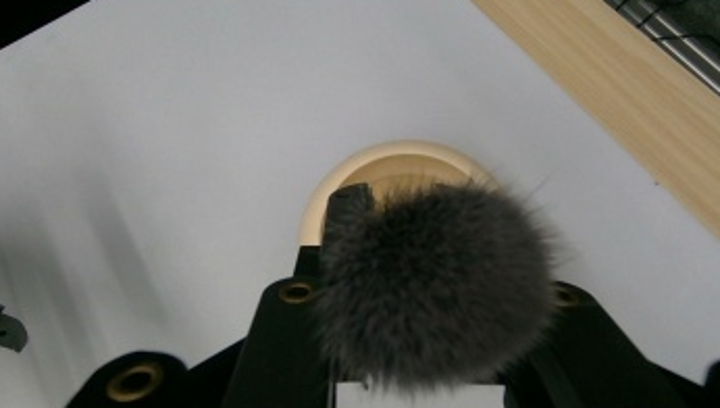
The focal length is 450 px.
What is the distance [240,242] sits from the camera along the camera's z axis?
1.021 ft

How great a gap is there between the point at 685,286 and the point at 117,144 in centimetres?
40.2

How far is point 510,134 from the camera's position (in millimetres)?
314

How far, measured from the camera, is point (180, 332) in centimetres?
29.6

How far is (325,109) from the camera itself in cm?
33.7

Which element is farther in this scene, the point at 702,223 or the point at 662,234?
the point at 702,223

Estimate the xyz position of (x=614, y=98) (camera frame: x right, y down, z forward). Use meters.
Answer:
(0.196, -0.081, 0.345)

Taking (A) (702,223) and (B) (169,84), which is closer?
(A) (702,223)

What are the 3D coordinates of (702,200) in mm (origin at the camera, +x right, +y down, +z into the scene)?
(240, -2, 318)

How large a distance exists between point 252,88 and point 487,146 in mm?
183

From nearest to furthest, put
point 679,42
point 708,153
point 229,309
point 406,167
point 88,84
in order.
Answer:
point 406,167
point 229,309
point 708,153
point 88,84
point 679,42

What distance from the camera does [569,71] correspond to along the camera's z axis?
0.35m

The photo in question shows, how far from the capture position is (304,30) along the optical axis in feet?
1.19

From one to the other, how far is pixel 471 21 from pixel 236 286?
26.3 cm

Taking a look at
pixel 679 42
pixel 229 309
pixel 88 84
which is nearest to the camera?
pixel 229 309

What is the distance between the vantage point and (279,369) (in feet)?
0.20

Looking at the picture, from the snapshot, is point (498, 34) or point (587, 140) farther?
point (498, 34)

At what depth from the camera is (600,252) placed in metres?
0.29

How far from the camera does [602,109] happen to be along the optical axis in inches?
13.50

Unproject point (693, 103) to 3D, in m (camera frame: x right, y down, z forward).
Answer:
(0.253, -0.077, 0.340)

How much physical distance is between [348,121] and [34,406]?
0.919 ft

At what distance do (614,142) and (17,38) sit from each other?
522 millimetres

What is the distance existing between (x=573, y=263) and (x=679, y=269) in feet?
0.20
